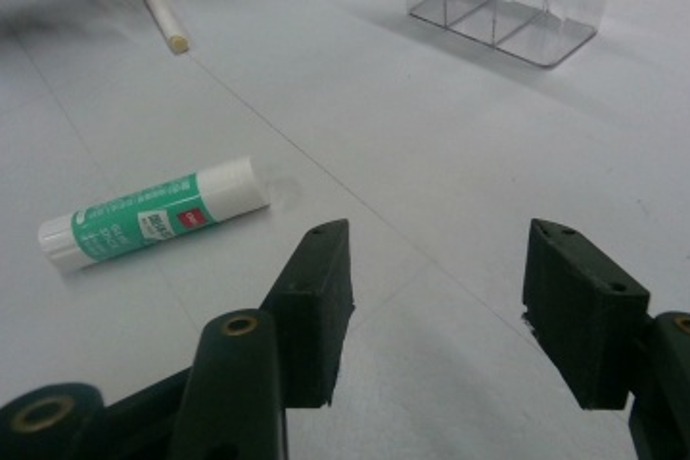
Q1. the spot where the glue stick at pixel x=198, y=200 is: what camera-relative move (left/right, up/down, forward/back) gets the white stick at pixel x=175, y=35 there?
A1. 8.0 cm to the right, 13.4 cm down, 12.6 cm back.

Q2. Is the glue stick at pixel x=198, y=200 too wide to fit in the gripper, which opens to 4.5 cm?
A2. No.

